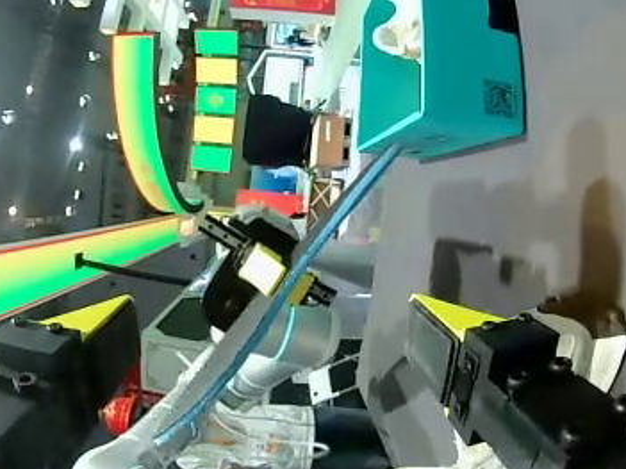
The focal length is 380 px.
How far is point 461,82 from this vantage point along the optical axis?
372 millimetres

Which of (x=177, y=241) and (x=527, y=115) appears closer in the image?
(x=527, y=115)

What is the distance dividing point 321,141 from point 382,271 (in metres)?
4.985

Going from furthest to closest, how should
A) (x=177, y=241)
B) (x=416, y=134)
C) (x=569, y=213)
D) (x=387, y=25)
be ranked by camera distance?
(x=177, y=241) → (x=387, y=25) → (x=416, y=134) → (x=569, y=213)

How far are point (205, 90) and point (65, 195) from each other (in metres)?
3.704

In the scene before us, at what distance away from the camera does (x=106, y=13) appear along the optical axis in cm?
583.4

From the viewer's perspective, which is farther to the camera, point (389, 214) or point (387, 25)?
point (389, 214)

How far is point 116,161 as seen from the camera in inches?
291.19

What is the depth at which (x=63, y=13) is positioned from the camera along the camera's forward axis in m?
4.834

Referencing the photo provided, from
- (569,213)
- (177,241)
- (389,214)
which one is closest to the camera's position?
(569,213)

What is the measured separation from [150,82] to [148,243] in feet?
11.562

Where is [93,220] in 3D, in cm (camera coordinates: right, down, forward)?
(-473.9, -16.1, 725.8)

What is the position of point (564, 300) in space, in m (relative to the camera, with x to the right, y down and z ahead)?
(0.248, 0.076, 0.311)

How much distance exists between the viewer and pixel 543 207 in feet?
1.172

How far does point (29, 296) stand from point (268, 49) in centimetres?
681.7

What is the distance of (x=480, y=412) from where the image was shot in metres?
0.074

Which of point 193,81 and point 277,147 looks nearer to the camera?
point 277,147

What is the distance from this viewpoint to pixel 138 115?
6.867 m

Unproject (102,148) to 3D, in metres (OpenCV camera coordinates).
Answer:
(-4.461, -1.702, 6.992)

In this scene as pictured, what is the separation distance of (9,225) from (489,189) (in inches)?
282.53

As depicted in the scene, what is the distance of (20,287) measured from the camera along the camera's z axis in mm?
5073

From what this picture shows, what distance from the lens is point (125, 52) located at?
6.214 m

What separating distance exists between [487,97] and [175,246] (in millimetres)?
8505
